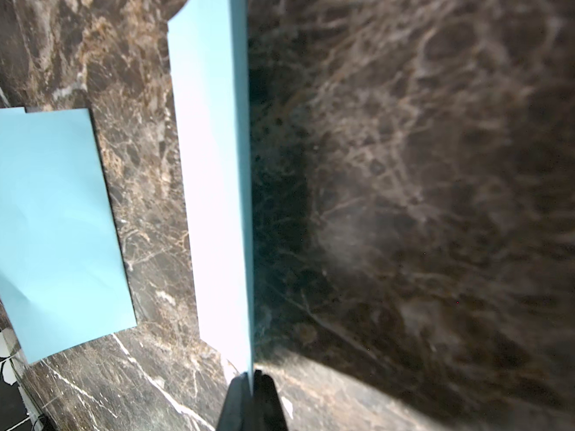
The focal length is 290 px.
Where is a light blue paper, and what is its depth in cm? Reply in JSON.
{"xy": [19, 168], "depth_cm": 13.7}
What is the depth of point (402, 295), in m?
0.076
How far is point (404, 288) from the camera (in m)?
0.075
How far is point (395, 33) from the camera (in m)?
0.061
